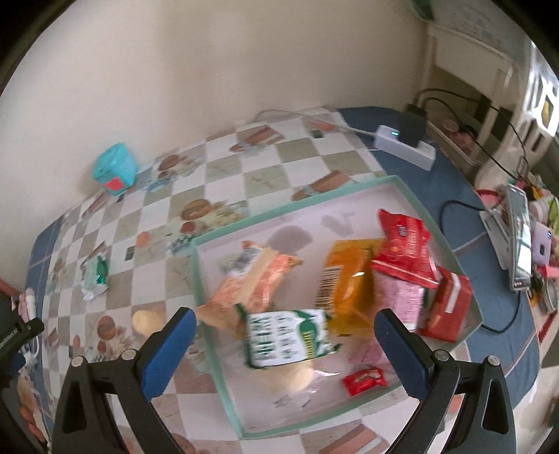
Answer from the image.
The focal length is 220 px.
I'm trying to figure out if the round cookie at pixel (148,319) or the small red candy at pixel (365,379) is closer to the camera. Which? The small red candy is closer to the camera.
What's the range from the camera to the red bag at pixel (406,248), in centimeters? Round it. Somewhere near 17cm.
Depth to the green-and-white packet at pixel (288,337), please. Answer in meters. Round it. 0.15m, roughly.
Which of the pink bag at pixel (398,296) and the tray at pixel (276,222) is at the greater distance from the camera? The more distant is the tray.
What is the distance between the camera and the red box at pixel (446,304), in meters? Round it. The camera is 0.17m from the red box at pixel (446,304).
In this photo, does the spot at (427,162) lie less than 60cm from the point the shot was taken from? yep
